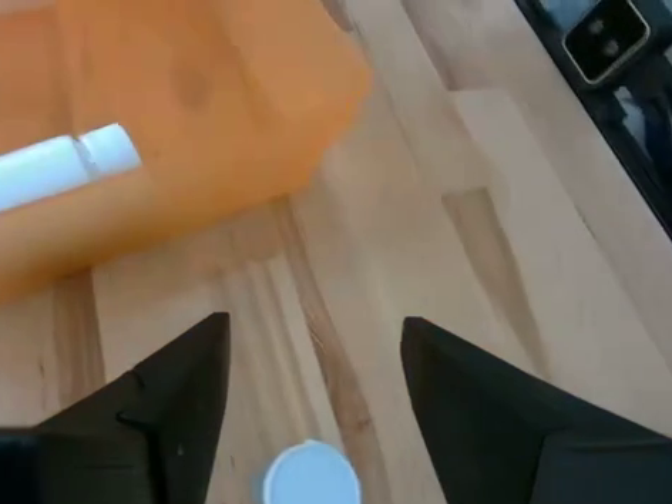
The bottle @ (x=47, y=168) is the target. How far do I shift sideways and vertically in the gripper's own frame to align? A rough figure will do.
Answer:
You'd move 10 centimetres to the left and 3 centimetres up.
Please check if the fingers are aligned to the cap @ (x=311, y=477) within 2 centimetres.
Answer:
no
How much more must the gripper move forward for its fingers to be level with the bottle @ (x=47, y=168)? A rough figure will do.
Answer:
That'd be 8 centimetres.
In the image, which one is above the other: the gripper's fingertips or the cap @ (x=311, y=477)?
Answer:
In the image, the gripper's fingertips are above the cap @ (x=311, y=477).
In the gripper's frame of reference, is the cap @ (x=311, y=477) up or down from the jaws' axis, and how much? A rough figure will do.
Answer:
For the arm to point straight at the cap @ (x=311, y=477), its up/down shift in the gripper's own frame is 5 centimetres down.
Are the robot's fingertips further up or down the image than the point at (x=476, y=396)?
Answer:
In the image, the robot's fingertips appear further up.
